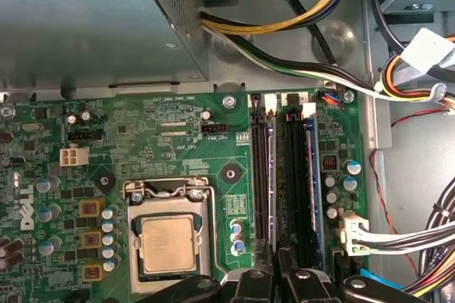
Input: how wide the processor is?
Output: 3.2 centimetres
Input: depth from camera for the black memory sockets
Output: 18.5 centimetres
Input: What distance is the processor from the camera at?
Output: 18.1 centimetres
